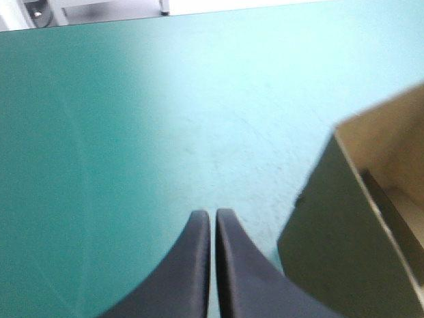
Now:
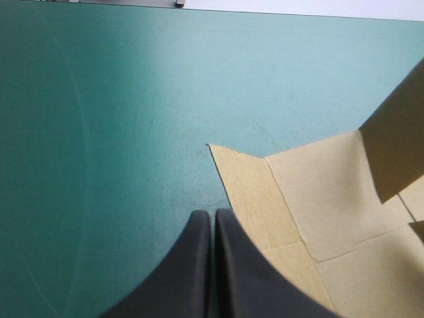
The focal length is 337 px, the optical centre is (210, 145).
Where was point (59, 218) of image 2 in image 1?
[64, 222]
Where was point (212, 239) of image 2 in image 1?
on the gripper
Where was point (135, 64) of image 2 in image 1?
[120, 75]
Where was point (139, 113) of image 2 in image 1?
[128, 120]
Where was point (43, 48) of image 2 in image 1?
[34, 72]
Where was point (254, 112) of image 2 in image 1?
[234, 106]
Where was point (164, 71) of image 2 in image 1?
[147, 78]
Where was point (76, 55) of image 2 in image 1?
[64, 75]
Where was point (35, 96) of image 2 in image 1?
[31, 117]
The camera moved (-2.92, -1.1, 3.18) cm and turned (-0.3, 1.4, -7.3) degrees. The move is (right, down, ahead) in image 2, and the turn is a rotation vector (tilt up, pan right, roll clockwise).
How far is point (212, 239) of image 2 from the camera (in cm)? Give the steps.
Same point in image 1: it moves with the camera, so can't triangulate
Depth ~ 11.2 cm
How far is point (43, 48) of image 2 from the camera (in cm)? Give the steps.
Same point in image 1: (34, 72)
Lens distortion: small
Without the rotation = (34, 72) rotated by (0.3, -1.4, 7.3) degrees = (34, 47)
Parallax in x = 34 - 43 = -9 px, too small to triangulate
Depth ~ 47.7 cm
